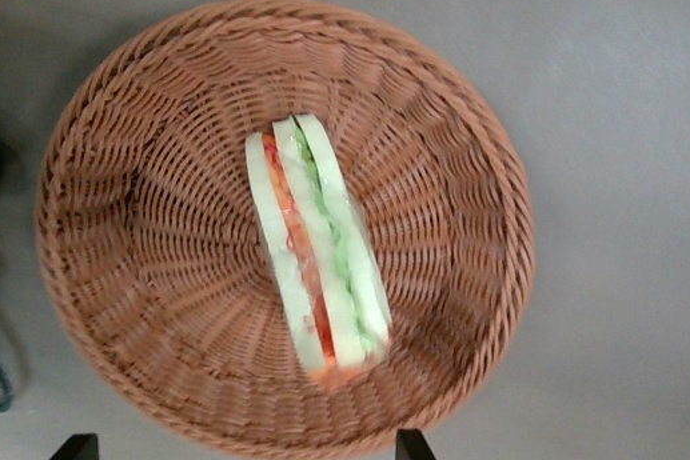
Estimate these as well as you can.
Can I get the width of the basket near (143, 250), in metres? Approximately 0.286 metres.
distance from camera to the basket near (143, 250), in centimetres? 35.4 centimetres or so.
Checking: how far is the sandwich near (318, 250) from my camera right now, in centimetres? Somewhere near 25.8 centimetres.
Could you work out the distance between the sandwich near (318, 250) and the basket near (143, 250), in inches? Roughly 6.0 inches in a straight line.
